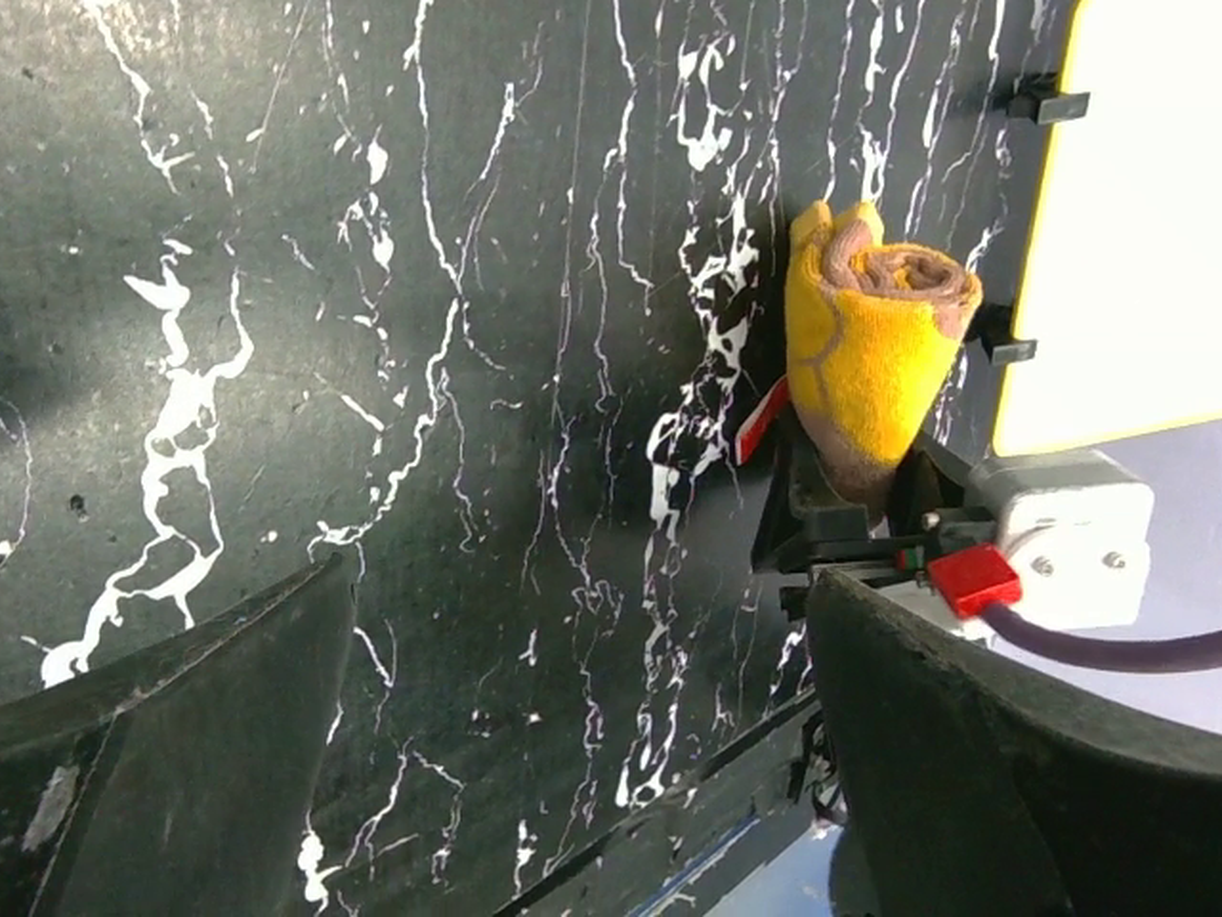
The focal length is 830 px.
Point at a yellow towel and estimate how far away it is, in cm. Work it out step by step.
Position in the image: (883, 300)
Edges: (785, 320), (935, 391)
Size in the image = sqrt((935 - 785)^2 + (391 - 320)^2) = 166 px
True size: about 6.4 cm
Depth = focal length * true size / size in the image = 830 * 6.4 / 166 = 32.0 cm
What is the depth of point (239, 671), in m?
0.102
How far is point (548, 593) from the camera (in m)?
0.313
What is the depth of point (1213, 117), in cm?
47.2
